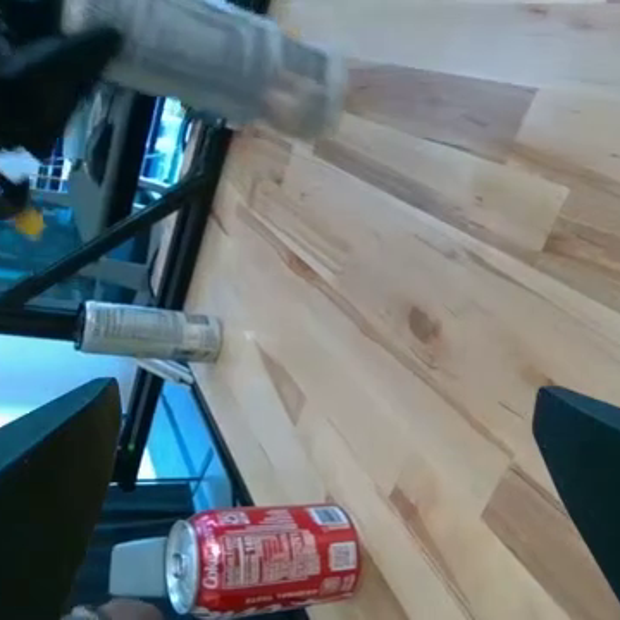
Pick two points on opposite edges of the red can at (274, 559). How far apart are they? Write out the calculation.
True span ≈ 13.0 cm
Edge pixels: (167, 568), (359, 552)
Span in the image = √((359 − 167)² + (568 − 552)²) = 193 px
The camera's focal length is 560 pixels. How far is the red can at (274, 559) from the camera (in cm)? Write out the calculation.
Distance = focal length × true span / span in the image = 560 × 13.0 / 193 = 37.7 cm
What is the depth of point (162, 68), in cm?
28.7
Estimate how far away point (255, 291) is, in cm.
59.5
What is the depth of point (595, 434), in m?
0.090
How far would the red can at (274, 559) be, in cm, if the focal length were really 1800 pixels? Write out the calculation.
Distance = focal length × true span / span in the image = 1800 × 13.0 / 193 = 121.2 cm
